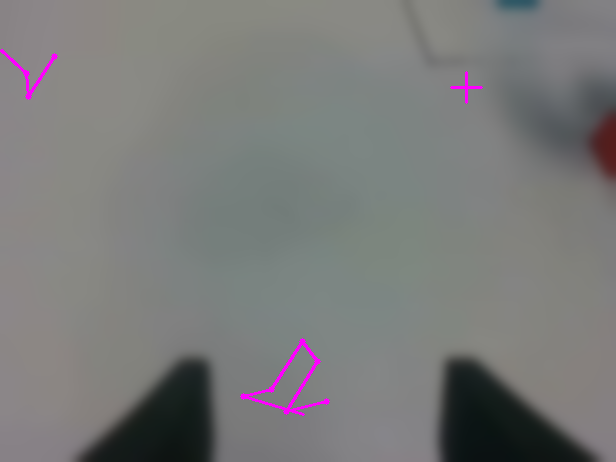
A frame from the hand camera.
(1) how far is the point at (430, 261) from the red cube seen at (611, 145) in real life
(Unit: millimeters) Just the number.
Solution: 186
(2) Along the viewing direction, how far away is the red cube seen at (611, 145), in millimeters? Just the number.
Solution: 476
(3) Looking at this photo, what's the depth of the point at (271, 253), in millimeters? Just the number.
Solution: 414
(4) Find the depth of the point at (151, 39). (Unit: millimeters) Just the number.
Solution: 530
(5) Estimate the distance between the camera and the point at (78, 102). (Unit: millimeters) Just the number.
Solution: 482
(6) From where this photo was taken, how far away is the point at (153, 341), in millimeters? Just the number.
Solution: 373
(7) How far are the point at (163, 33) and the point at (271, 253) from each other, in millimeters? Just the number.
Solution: 250
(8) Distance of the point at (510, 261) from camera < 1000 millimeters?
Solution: Yes.
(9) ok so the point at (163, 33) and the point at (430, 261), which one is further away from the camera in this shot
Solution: point at (163, 33)
